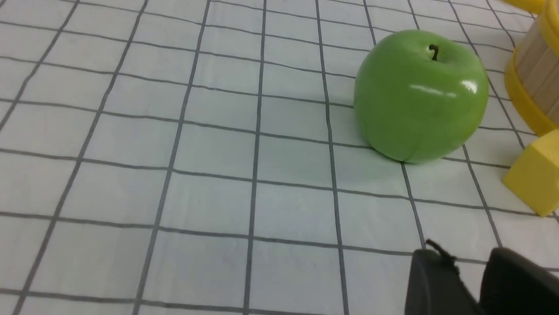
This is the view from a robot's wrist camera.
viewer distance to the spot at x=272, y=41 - 35.9cm
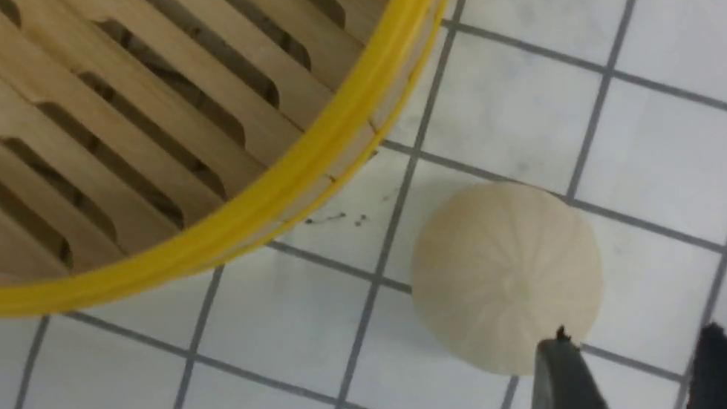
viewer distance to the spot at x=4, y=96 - 18.8cm
